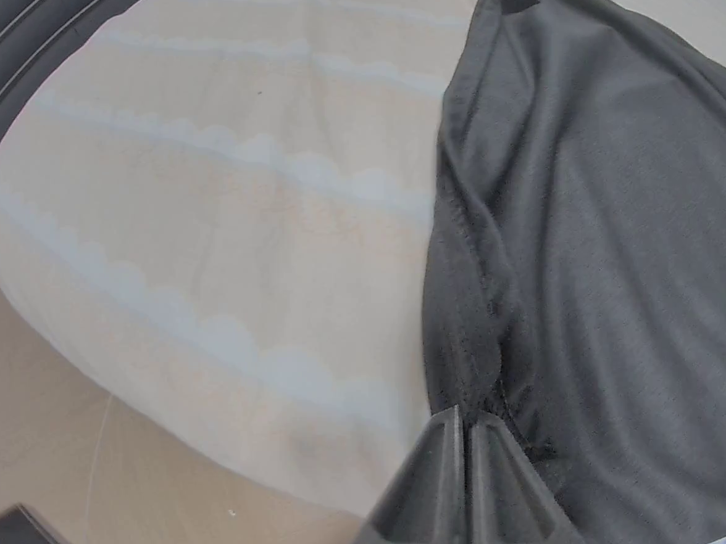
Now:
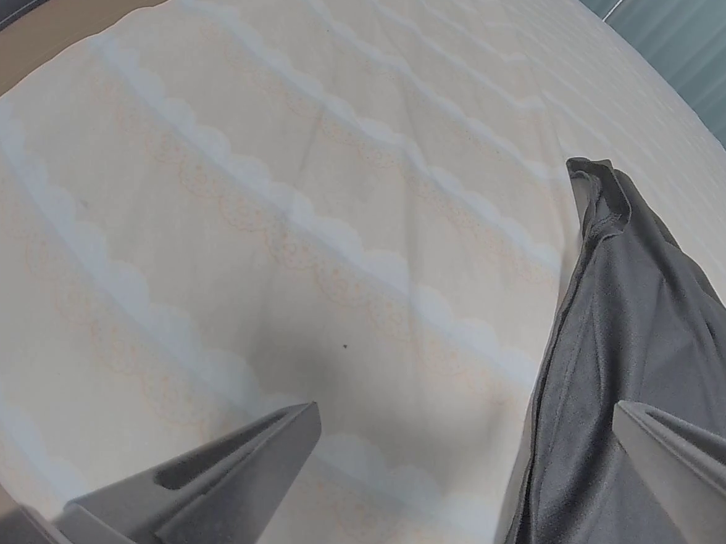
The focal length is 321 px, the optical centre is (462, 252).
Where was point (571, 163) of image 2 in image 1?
out of view
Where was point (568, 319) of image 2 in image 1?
[470, 41]
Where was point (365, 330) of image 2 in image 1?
[276, 82]
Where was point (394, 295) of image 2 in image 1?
[301, 61]
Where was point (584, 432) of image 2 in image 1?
[512, 117]
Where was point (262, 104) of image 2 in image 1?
[207, 16]
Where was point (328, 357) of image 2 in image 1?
[247, 102]
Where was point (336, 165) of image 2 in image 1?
[259, 21]
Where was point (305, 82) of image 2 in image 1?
out of view
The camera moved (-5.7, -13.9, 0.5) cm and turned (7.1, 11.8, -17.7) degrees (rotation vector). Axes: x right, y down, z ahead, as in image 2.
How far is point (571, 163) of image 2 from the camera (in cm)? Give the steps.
Match in image 1: out of view, so can't triangulate
Depth by eye ≈ 26.9 cm
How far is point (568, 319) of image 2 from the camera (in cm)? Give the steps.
Match in image 1: (470, 41)
Lens distortion: too large to triangulate
Depth by eye ≈ 17.9 cm
